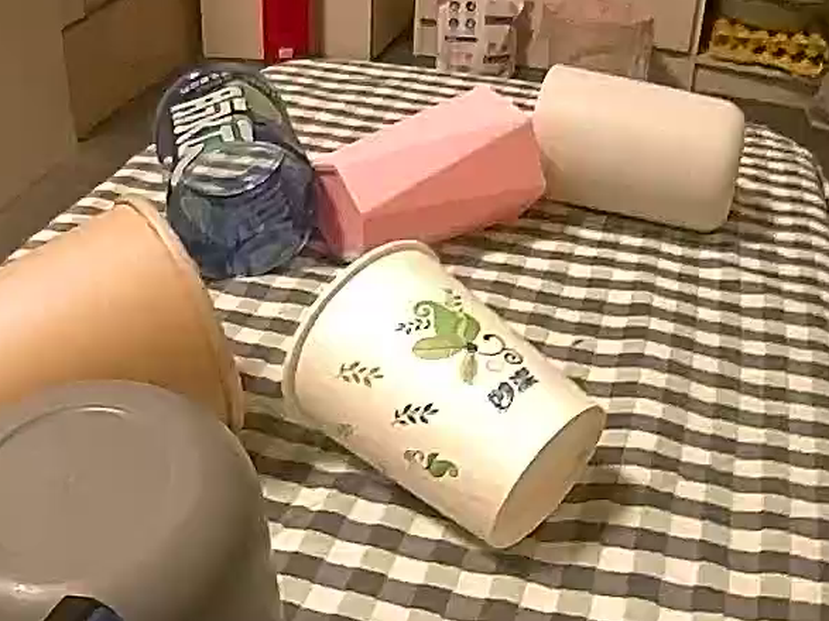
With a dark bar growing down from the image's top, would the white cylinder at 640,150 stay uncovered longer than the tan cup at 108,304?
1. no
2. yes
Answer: 1
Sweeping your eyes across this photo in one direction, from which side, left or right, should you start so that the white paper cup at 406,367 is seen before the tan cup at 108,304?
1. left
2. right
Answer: 2
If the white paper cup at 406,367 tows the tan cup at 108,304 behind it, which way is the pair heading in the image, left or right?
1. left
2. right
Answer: 2
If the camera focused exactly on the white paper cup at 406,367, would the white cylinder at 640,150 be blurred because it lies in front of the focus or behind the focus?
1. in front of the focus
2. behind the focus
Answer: 2
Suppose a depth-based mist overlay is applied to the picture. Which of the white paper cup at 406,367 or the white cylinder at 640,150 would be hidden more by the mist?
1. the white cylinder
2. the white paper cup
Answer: 1
